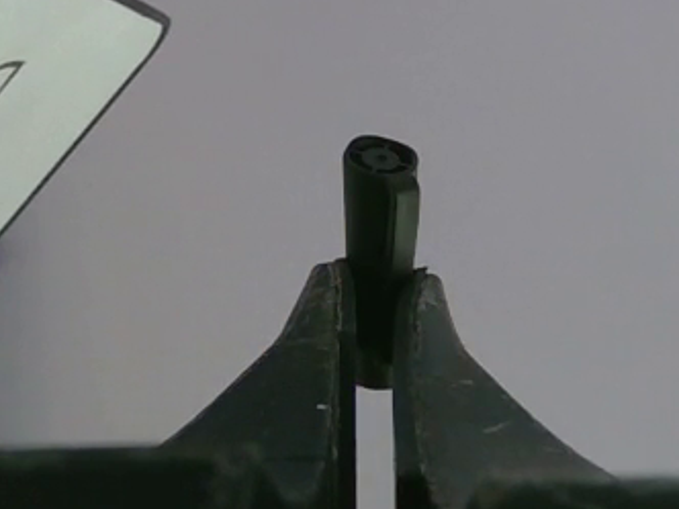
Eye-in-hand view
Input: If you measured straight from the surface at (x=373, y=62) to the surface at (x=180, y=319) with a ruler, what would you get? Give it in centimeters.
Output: 29.0 centimeters
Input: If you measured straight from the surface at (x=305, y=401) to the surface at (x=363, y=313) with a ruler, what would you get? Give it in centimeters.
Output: 3.1 centimeters
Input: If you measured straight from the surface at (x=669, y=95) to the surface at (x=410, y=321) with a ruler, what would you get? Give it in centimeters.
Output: 74.1 centimeters
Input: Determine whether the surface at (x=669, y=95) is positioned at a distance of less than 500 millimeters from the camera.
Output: no
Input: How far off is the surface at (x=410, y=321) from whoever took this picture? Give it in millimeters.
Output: 116 millimeters
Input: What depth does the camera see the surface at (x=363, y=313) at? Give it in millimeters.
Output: 120 millimeters
